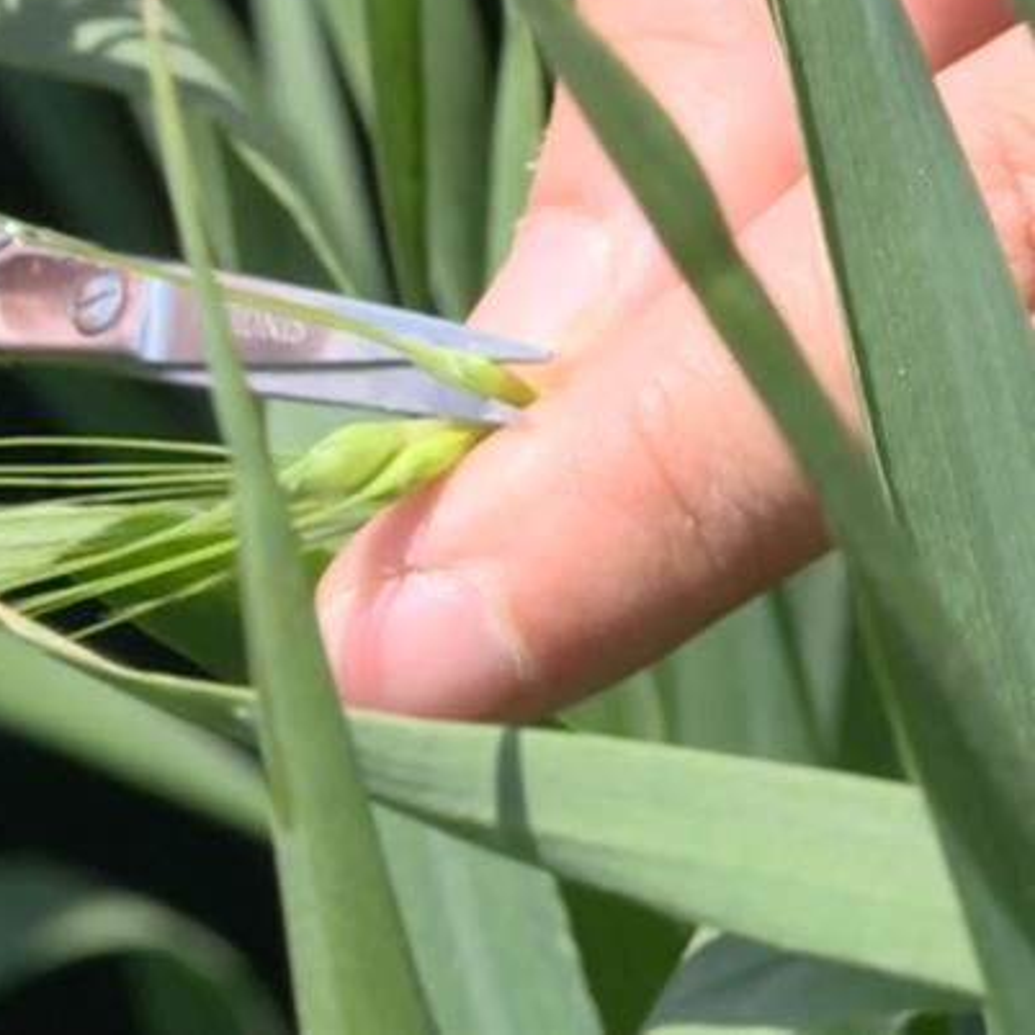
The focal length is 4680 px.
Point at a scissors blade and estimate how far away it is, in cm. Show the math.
Location: (289, 333)
Endpoints: (135, 312), (547, 354)
Span in pixels = √((547 − 135)² + (354 − 312)²) = 414 px
Physical span ≈ 3.5 cm
Distance = focal length × physical span / span in pixels = 4680 × 3.5 / 414 = 39.6 cm
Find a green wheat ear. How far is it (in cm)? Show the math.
Location: (379, 459)
Endpoints: (284, 482), (529, 390)
Span in pixels = √((529 − 284)² + (482 − 390)²) = 262 px
Physical span ≈ 2.1 cm
Distance = focal length × physical span / span in pixels = 4680 × 2.1 / 262 = 37.5 cm
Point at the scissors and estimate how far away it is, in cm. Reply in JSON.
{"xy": [27, 289], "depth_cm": 41.7}
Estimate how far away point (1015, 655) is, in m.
0.302
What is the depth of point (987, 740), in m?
0.289
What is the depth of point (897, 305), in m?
0.297
